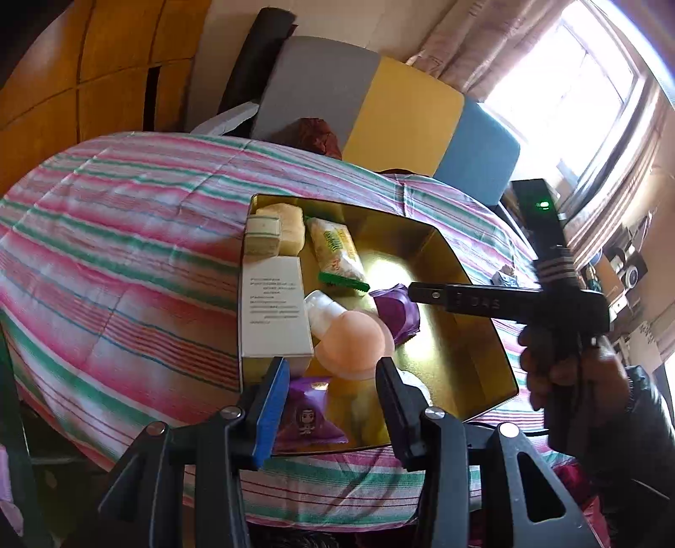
Input: Report the depth value at pixel (316,210). In inches, please. Roughly is fine. Reply in plain English.
Output: Measured from the camera, pixel (316,210) is 13 inches away.
Input: Pixel (238,167) or pixel (411,439), which one's closer? Reply in plain English.
Output: Comparing pixel (411,439) and pixel (238,167), the smaller distance from the camera belongs to pixel (411,439).
Input: Please report the distance between the lens and pixel (334,120). In inches, please. Roughly is fine. Reply in plain English.
Output: The estimated depth of pixel (334,120) from the camera is 33 inches.
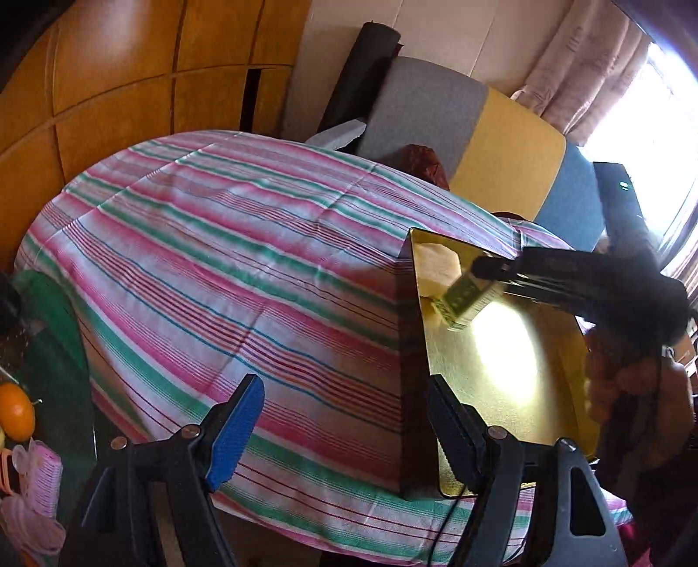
Input: Report the depth value at pixel (483,302). In inches, please. Roughly is fine. Reply in plain English.
Output: Measured from the camera, pixel (483,302) is 8 inches away.
Input: Pixel (327,195) or pixel (357,124), which one's closer? Reply in plain English.
Output: Comparing pixel (357,124) and pixel (327,195), the smaller distance from the camera belongs to pixel (327,195).
Input: Please report the distance between the lens and pixel (190,107). In inches, please. Roughly is fine. Reply in plain English.
Output: The estimated depth of pixel (190,107) from the camera is 23 inches.
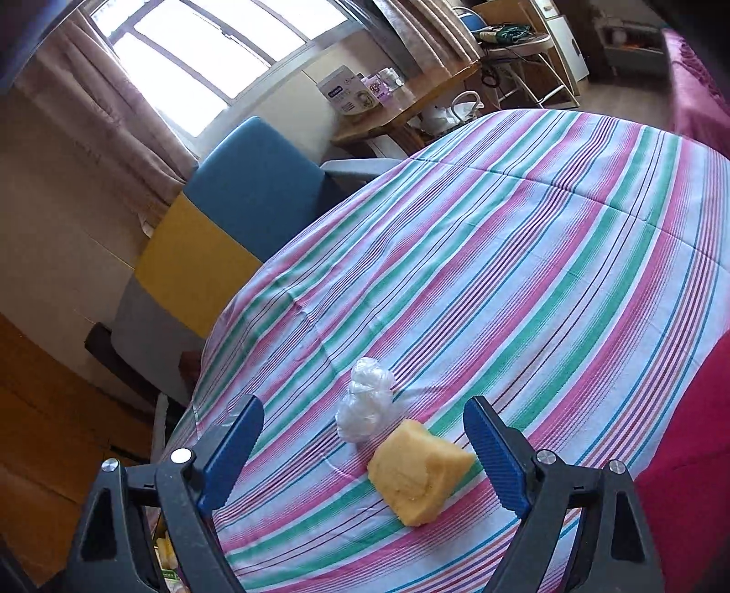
Input: Report the depth value at pixel (164,151). In inches, please. Roughly is fine. Reply in plain English.
Output: Measured from the camera, pixel (164,151) is 28 inches away.
Input: Pixel (149,415) or pixel (268,346), which one's closer? Reply in plain English.
Output: Comparing pixel (268,346) and pixel (149,415), the smaller distance from the camera belongs to pixel (268,346).
Input: Please report the distance between the lens and pixel (236,495). In inches, please. Roughly is fine. Reply in plain English.
Output: The estimated depth of pixel (236,495) from the camera is 12 inches.
